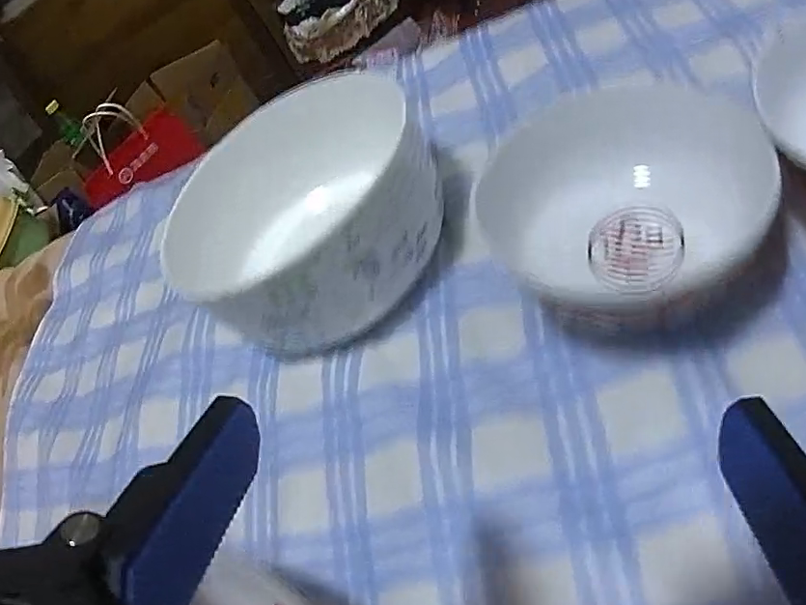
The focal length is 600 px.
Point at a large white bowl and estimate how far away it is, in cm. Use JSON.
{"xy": [307, 186], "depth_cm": 34.7}
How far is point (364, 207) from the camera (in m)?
0.234
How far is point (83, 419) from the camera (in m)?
0.314
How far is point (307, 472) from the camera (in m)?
0.238
